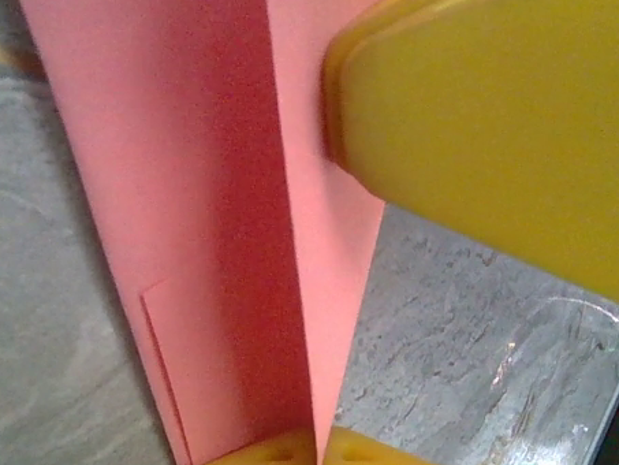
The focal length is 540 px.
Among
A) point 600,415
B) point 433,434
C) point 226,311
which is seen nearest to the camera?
point 226,311

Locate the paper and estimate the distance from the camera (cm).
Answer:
(202,173), 6.5 cm

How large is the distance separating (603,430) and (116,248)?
28.3 cm

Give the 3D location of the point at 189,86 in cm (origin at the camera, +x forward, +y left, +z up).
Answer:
(6.2, 1.4, 1.7)

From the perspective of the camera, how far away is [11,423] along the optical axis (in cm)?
5.8

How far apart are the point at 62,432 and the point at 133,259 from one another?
22 mm

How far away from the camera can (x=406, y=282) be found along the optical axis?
0.378 feet

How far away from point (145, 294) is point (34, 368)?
1.5 centimetres

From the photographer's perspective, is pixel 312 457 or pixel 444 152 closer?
pixel 444 152

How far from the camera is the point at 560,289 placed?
7.47 inches

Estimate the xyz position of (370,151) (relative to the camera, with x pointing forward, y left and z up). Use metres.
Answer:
(0.056, -0.006, 0.008)

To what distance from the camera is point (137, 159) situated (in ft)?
0.20

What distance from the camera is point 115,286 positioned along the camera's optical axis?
6.6 centimetres

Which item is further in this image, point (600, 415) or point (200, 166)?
point (600, 415)

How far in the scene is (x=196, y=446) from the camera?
7.5 cm

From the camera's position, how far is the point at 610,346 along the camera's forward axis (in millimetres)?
253

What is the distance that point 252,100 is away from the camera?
63 mm

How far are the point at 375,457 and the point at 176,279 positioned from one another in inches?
1.50
